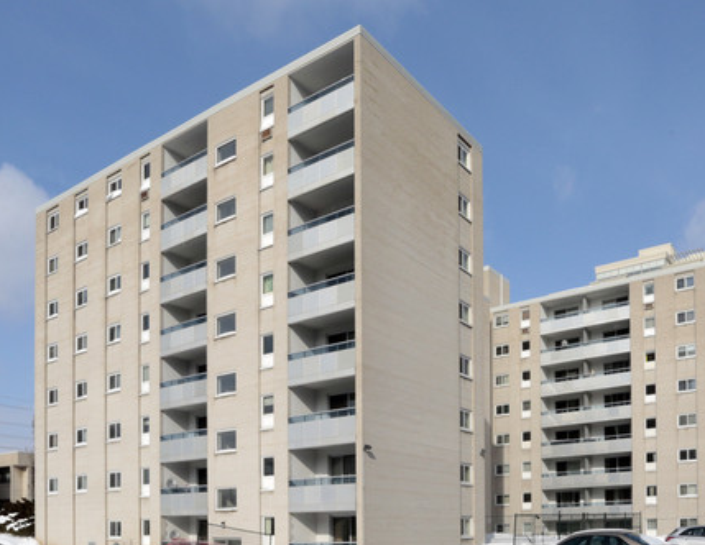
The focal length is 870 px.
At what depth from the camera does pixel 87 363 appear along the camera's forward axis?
4998 centimetres

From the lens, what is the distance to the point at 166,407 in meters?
43.8

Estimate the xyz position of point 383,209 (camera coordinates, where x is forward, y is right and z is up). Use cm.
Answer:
(3711, 133, 267)

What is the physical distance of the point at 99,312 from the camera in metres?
49.6

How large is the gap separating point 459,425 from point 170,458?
14.2 m

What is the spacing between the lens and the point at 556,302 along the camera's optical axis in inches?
2868

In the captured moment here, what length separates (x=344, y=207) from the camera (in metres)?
39.2

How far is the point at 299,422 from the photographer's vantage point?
36459mm

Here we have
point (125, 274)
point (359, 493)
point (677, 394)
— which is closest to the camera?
point (359, 493)

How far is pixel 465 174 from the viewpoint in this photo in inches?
1763

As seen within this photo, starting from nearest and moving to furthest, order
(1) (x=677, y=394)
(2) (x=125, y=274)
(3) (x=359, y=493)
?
(3) (x=359, y=493) < (2) (x=125, y=274) < (1) (x=677, y=394)

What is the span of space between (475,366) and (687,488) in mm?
26080

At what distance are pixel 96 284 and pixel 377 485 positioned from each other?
23614mm

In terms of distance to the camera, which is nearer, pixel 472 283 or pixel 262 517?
pixel 262 517

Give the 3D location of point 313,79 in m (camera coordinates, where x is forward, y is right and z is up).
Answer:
(40.34, -1.78, 8.79)

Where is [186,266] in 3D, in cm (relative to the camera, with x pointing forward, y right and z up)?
(4572, -859, 28)

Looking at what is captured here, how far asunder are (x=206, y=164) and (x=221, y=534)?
1782 centimetres

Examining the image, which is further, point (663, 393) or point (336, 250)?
point (663, 393)

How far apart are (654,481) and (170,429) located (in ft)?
119

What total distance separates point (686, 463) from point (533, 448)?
13811 millimetres

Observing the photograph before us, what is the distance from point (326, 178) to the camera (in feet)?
122

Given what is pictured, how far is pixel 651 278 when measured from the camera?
2555 inches
